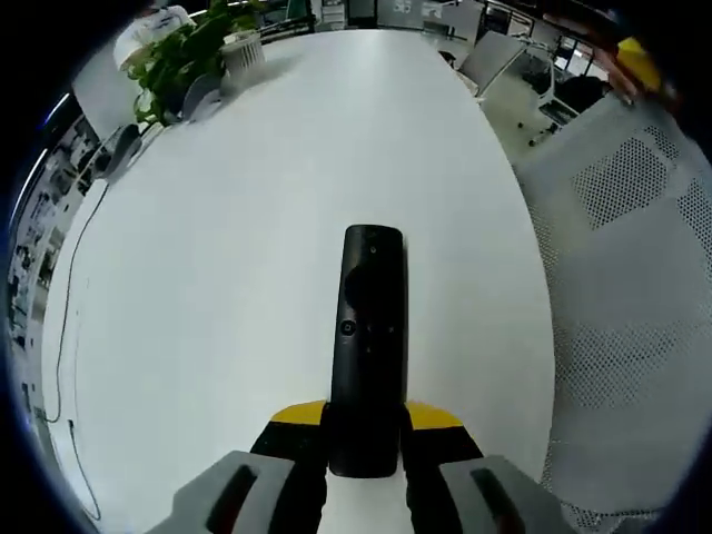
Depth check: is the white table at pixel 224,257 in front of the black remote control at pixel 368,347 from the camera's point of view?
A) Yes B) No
B) No
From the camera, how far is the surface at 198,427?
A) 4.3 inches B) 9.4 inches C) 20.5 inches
A) 4.3 inches
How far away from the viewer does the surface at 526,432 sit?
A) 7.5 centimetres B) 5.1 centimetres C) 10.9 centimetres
C) 10.9 centimetres
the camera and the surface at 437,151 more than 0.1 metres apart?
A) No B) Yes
B) Yes
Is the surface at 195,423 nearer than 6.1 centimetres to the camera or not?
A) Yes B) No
B) No
